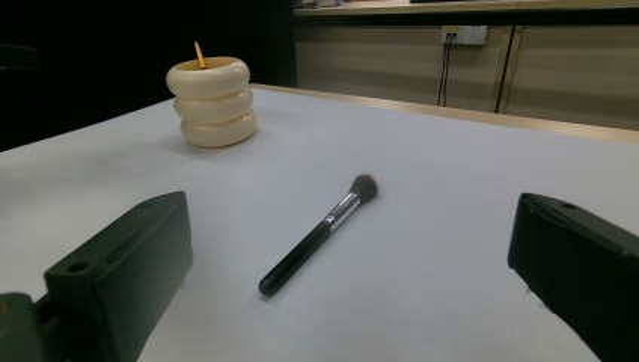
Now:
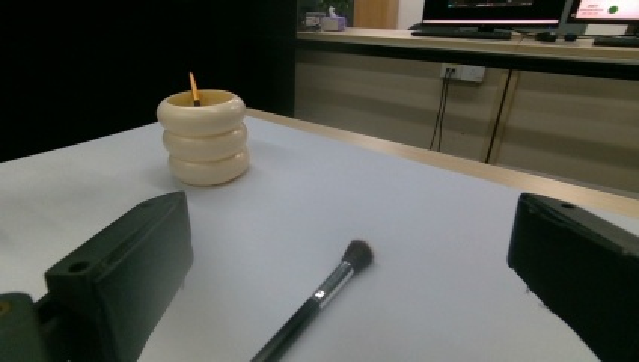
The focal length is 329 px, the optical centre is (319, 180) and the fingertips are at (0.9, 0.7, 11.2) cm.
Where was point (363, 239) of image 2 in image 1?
[369, 173]
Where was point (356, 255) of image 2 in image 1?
[362, 186]
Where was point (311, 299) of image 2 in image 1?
[321, 223]
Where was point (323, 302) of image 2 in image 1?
[333, 225]
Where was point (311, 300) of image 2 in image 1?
[322, 224]
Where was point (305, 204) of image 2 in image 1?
[312, 154]
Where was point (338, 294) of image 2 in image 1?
[347, 220]
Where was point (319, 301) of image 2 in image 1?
[330, 224]
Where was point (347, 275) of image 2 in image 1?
[354, 204]
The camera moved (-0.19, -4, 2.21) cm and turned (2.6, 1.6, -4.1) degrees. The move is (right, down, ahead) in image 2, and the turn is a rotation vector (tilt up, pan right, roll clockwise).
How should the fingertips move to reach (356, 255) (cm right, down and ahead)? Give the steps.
Same point in image 1: (362, 186)
Lens distortion: small
Without the rotation = (362, 186) rotated by (-2.6, -1.6, 4.1) degrees = (352, 204)
Shift in y = 204 - 255 = -51 px
Pixels from centre = 204 - 180 = 24 px
Depth = (focal length * move down - pixels from centre * move ahead) / shift = (329 * (-4) - 24 * 2.21) / (-51) = (-1316 - 53.04) / (-51) = -1369.04 / (-51) = 26.8 cm
Right of the camera = (x - centre x) * depth / focal length = (356 - 319) * 26.8 / 329 = 3.0 cm
Down from the camera = (y - centre y) * depth / focal length = (255 - 180) * 26.8 / 329 = 6.1 cm
From the fingertips = (right, down, depth) - fingertips = (3.0, 6.1, 26.8) - (0.9, 0.7, 11.2) = (2.1, 5.4, 15.6) cm
Between the fingers? no
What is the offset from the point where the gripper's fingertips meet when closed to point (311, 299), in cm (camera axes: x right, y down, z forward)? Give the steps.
Same point in image 1: (321, 223)
Lens distortion: small
Without the rotation = (321, 223) rotated by (-2.6, -1.6, 4.1) degrees = (308, 238)
Shift in y = 238 - 299 = -61 px
Pixels from centre = 238 - 180 = 58 px
Depth = (focal length * move down - pixels from centre * move ahead) / shift = (329 * (-4) - 58 * 2.21) / (-61) = (-1316 - 128.18) / (-61) = -1444.18 / (-61) = 23.7 cm
Right of the camera = (x - centre x) * depth / focal length = (311 - 319) * 23.7 / 329 = -0.6 cm
Down from the camera = (y - centre y) * depth / focal length = (299 - 180) * 23.7 / 329 = 8.6 cm
From the fingertips = (right, down, depth) - fingertips = (-0.6, 8.6, 23.7) - (0.9, 0.7, 11.2) = (-1.5, 7.9, 12.5) cm
Between the fingers? no
